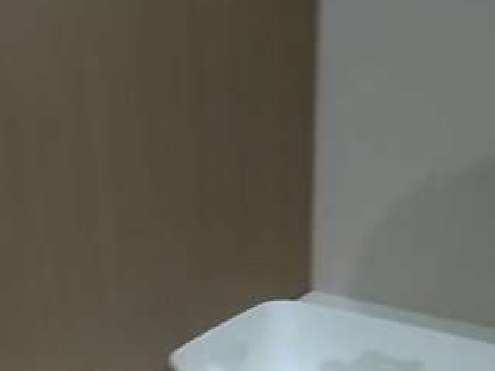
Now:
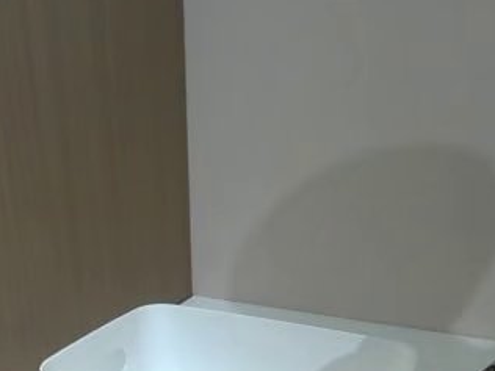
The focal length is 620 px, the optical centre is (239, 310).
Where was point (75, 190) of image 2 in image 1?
[208, 185]
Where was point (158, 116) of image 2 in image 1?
[290, 113]
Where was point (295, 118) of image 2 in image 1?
[429, 115]
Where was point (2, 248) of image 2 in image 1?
[140, 240]
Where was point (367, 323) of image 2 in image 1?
[493, 329]
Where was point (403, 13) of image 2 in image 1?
out of view
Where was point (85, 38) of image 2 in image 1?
[225, 38]
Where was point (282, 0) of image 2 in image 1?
out of view
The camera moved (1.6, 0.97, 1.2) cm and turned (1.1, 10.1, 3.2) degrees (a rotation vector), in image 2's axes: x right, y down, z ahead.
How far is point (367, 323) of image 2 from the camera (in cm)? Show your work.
Match in image 1: (493, 329)
Lens distortion: small
Without the rotation = (493, 329) rotated by (-1.1, -10.1, -3.2) degrees = (374, 329)
Shift in x = 374 - 367 = 7 px, too small to triangulate
Depth by eye ≈ 91.9 cm
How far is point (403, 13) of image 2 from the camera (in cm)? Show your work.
Match in image 1: out of view, so can't triangulate
Depth by eye ≈ 76.5 cm
